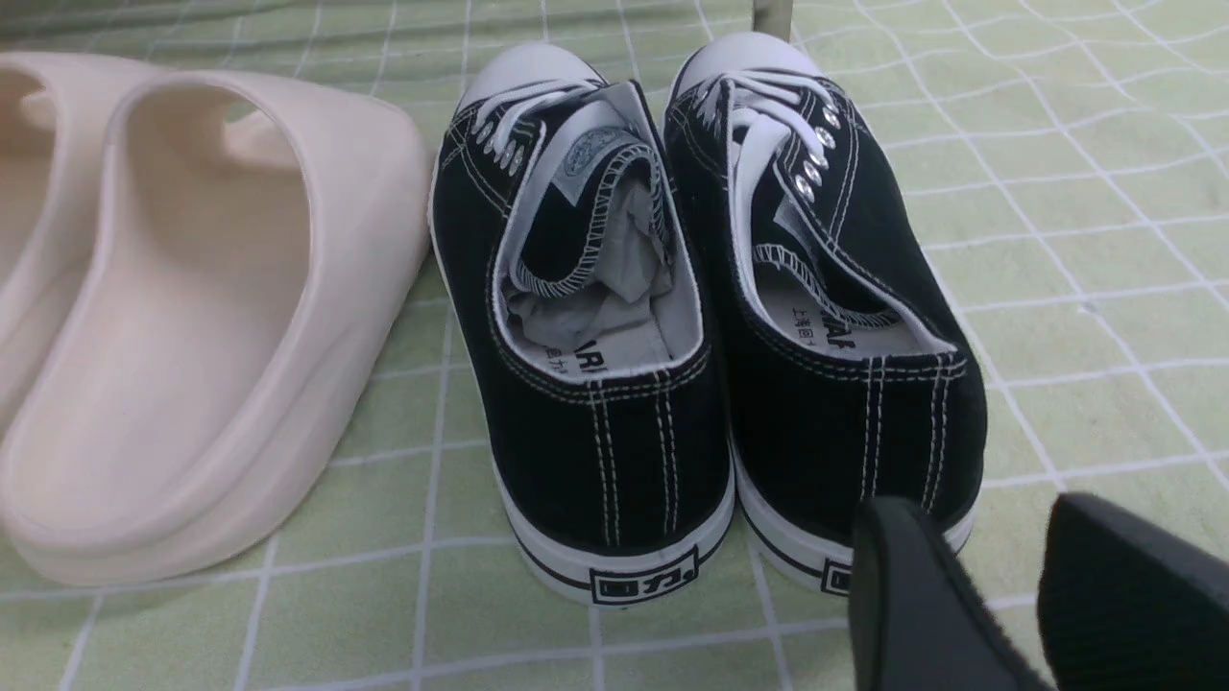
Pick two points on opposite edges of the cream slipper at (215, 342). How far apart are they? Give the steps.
Real span ~ 18.6 cm
Edge pixels: (136, 581), (303, 82)
Span in the image = sqrt((303 - 136)**2 + (581 - 82)**2) = 526 px
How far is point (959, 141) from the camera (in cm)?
41.4
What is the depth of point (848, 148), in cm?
30.1
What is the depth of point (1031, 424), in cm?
28.6
